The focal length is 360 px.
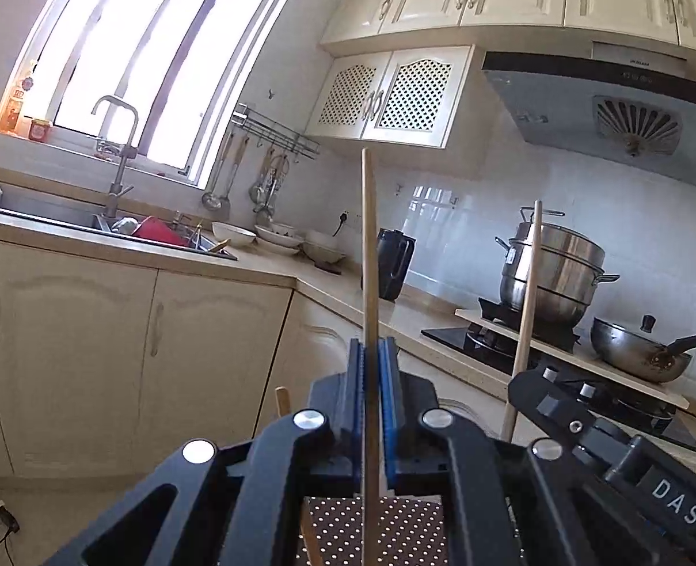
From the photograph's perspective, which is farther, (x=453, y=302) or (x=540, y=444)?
(x=453, y=302)

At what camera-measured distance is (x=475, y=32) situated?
92.5 centimetres

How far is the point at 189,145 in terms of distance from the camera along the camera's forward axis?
129.6 cm

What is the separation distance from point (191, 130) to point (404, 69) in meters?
0.91

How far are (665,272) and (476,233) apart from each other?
758 mm

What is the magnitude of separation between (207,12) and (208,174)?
722 mm

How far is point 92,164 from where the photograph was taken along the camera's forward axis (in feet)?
3.08

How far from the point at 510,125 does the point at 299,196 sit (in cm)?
101.8

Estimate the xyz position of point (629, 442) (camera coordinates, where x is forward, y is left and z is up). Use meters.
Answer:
(0.079, -0.091, -0.055)

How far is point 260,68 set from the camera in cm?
127.9

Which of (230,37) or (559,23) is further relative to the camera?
(230,37)

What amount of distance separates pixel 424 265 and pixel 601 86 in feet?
3.27

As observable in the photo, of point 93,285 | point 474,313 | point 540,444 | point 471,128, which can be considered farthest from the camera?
point 471,128

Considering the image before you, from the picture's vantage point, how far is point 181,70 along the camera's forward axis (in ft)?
3.71

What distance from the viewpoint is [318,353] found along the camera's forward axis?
0.98 m

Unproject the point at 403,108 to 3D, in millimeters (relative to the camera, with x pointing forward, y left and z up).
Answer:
(1200, -206, 654)

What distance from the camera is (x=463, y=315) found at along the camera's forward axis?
858 millimetres

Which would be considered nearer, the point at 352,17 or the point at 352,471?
the point at 352,471

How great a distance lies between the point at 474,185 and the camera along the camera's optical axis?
4.376 ft

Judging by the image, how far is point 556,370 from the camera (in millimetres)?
691

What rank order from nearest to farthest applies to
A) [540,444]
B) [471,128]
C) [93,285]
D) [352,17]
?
[540,444]
[93,285]
[471,128]
[352,17]

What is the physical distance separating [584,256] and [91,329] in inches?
47.82

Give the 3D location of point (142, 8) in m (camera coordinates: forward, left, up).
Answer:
(0.885, 0.832, 1.042)
